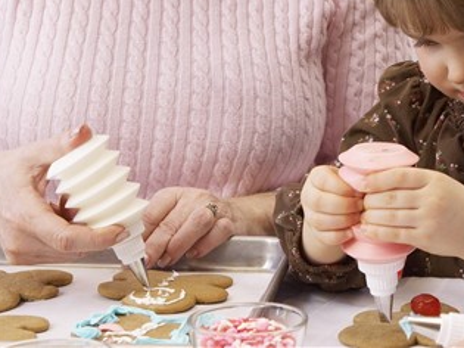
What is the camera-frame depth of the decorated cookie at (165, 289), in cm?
126.8
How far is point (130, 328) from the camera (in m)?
1.162
